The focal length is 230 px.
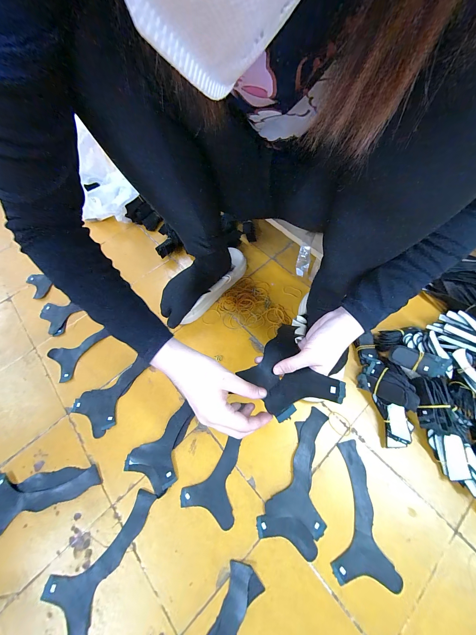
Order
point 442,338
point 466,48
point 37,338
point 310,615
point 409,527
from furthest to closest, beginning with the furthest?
point 37,338, point 442,338, point 409,527, point 310,615, point 466,48

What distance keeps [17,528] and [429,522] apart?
67.6cm

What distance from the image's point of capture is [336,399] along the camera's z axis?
0.276 metres

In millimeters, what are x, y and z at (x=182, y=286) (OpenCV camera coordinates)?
(-125, -70, 529)

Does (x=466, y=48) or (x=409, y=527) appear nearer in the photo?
(x=466, y=48)

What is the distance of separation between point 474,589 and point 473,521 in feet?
0.273

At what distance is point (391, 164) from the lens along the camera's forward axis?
0.898 ft

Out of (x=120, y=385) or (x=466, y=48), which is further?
(x=120, y=385)

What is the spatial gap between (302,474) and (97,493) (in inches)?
14.30

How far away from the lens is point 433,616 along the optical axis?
1.067ft

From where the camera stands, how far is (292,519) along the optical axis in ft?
1.250

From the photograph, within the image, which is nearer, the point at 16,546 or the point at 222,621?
the point at 222,621

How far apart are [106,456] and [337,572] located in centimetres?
42.2

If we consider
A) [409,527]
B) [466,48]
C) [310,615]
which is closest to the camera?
[466,48]

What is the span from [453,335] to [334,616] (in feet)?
1.600

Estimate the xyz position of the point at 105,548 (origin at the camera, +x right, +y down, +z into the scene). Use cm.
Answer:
(-21.4, 37.3, 37.8)

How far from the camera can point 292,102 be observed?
217mm

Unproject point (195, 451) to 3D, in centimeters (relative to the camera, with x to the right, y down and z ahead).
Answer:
(-7.9, 25.1, 43.6)

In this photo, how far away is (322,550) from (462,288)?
0.582 metres

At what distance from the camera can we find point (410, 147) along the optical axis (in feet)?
0.821

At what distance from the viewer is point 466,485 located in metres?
0.378

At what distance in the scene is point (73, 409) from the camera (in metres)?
0.480

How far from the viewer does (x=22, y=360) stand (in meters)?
0.533
